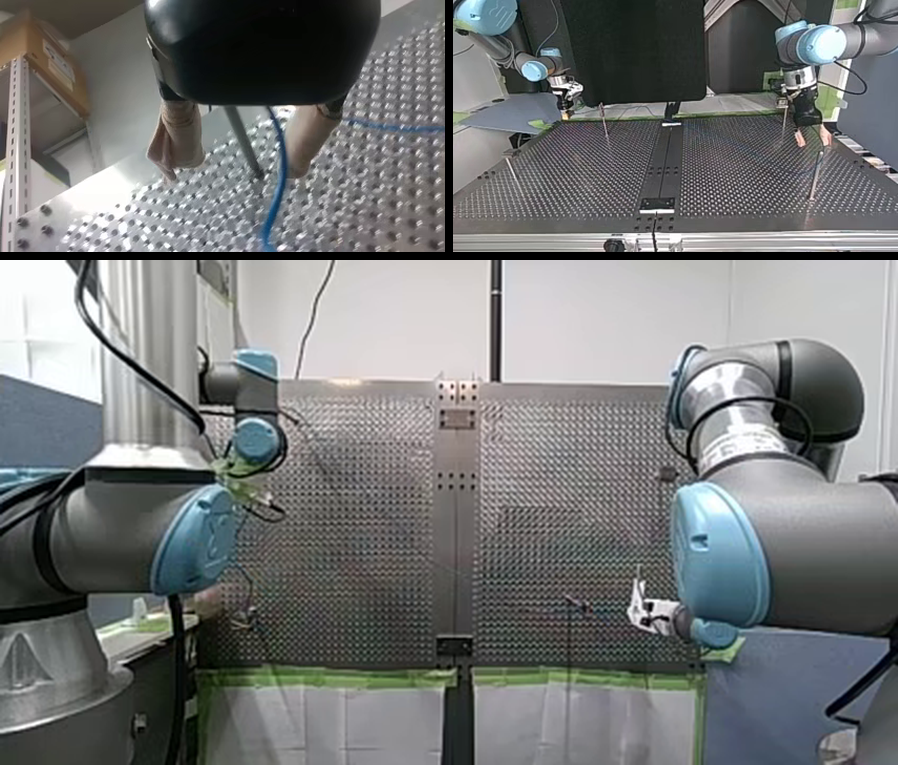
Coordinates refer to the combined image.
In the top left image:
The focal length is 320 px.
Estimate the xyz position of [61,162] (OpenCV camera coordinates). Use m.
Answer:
(-0.732, 0.117, 1.423)

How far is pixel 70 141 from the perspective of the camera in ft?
4.898

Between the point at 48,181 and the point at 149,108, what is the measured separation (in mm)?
664

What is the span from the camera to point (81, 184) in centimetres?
38.3

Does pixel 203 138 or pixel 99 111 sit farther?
pixel 99 111

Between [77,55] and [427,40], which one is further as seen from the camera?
[77,55]

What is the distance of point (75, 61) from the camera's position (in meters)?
1.832

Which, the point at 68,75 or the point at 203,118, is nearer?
the point at 203,118

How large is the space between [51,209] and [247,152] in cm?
24.4

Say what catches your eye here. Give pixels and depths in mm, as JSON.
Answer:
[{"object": "post", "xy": [241, 142], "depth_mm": 285}]

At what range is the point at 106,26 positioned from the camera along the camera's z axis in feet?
7.121

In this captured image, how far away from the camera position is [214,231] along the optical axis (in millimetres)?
296

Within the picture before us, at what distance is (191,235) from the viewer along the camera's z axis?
0.986 ft

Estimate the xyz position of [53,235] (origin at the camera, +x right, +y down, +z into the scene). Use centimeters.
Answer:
(-18.8, 10.8, 34.7)

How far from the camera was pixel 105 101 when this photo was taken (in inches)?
63.40

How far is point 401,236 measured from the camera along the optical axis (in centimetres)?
24.8

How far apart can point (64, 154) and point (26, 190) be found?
2.366 feet

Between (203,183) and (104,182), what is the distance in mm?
125
